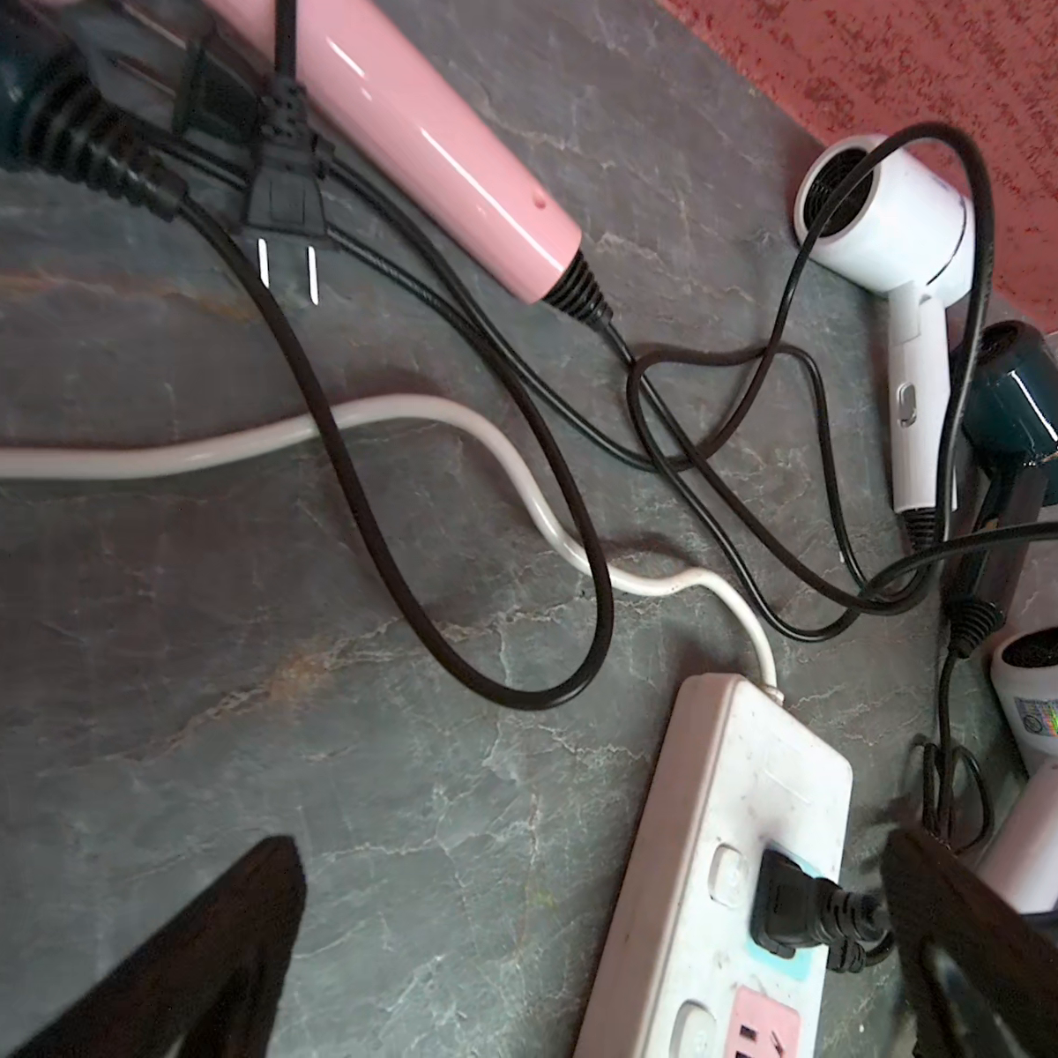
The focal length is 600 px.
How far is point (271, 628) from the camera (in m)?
0.160
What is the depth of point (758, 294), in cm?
33.1
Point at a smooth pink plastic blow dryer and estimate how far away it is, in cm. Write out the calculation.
Position in the image: (371, 82)
Endpoints: (404, 190), (480, 120)
Apparent span = √((480 − 404)² + (190 − 120)²) = 103 px
True span ≈ 3.2 cm
Distance = focal length × true span / apparent span = 600 × 3.2 / 103 = 18.6 cm
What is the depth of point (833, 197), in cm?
32.7
